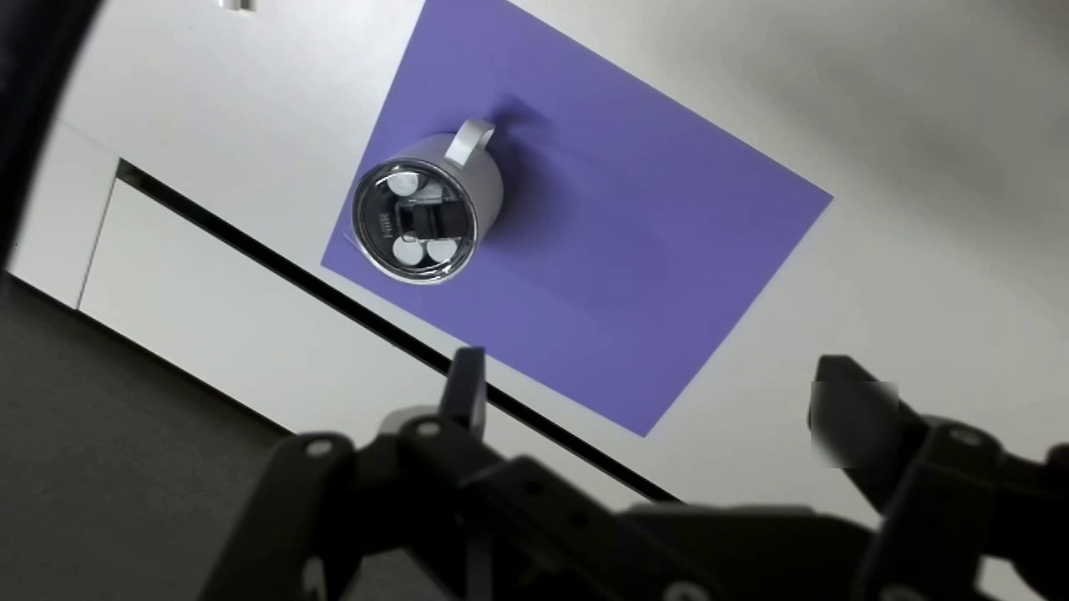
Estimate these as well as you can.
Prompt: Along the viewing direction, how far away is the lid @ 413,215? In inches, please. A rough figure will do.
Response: 16 inches

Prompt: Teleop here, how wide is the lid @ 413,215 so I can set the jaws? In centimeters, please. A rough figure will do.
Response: 8 centimeters

